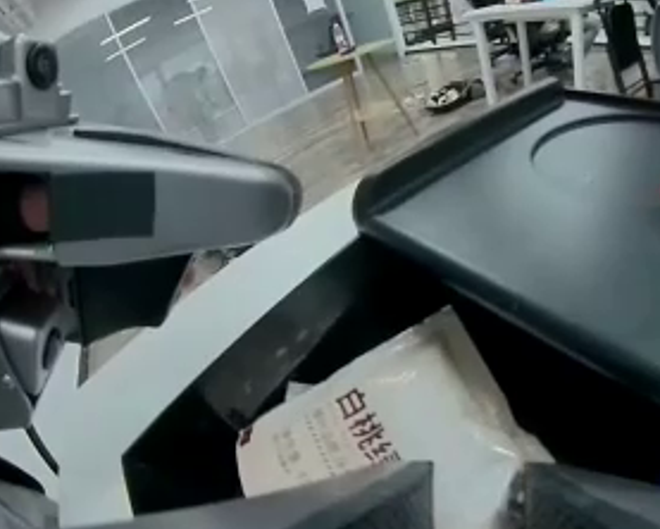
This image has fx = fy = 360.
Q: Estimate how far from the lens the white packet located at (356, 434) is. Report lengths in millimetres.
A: 129
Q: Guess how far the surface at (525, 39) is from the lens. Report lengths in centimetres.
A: 225.6
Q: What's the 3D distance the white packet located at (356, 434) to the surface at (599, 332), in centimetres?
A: 9.8
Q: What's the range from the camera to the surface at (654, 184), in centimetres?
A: 8.2
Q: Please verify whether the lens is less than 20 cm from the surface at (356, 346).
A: yes
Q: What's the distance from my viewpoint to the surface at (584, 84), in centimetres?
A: 164.6
